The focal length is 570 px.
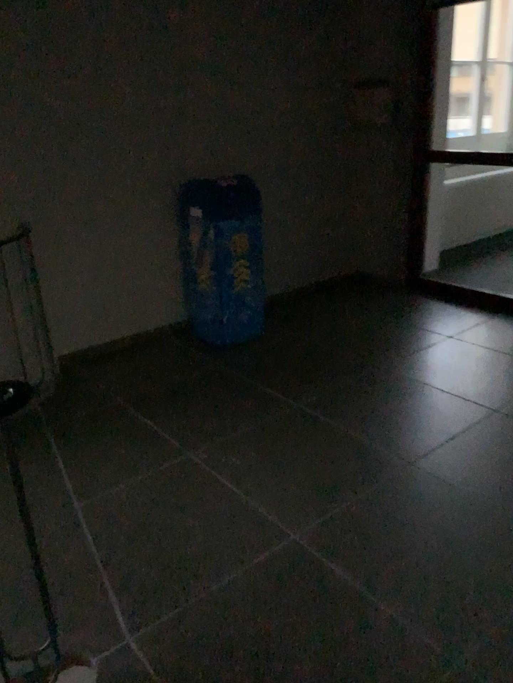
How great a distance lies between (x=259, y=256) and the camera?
149 inches

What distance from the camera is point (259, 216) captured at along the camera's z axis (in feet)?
13.8

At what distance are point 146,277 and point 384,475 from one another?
7.24 ft

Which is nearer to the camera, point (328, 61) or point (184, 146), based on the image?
point (184, 146)

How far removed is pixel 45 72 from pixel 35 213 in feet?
2.56

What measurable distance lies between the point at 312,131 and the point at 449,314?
5.84ft

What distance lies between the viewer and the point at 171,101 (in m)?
3.69

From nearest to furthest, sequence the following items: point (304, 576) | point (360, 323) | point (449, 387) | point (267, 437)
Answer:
point (304, 576) < point (267, 437) < point (449, 387) < point (360, 323)

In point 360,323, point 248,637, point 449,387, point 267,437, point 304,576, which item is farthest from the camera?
point 360,323

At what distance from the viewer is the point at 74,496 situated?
238 centimetres

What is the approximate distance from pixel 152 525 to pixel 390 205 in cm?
340

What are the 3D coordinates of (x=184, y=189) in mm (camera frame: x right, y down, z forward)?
(-438, -894, 3537)

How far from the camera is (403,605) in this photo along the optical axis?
70.2 inches

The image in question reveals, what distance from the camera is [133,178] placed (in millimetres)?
3668

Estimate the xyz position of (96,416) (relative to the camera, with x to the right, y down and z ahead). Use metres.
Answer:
(-0.84, 0.43, 3.02)

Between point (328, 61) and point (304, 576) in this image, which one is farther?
point (328, 61)

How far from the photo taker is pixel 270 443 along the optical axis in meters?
2.70

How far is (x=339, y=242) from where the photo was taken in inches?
195

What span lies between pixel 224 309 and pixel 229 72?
1.64m

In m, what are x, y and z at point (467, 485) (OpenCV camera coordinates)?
(0.86, 0.61, 2.31)

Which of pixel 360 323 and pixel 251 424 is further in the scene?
pixel 360 323

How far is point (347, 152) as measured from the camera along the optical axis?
15.6ft

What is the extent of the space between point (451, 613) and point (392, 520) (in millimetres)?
436
